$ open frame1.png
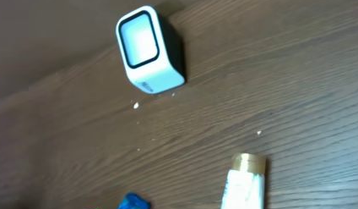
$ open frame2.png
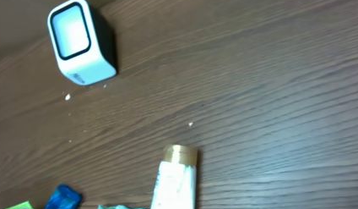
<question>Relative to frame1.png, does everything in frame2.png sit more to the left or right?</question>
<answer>Left.</answer>
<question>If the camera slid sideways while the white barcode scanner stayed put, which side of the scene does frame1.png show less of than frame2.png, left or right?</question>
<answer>Right.</answer>
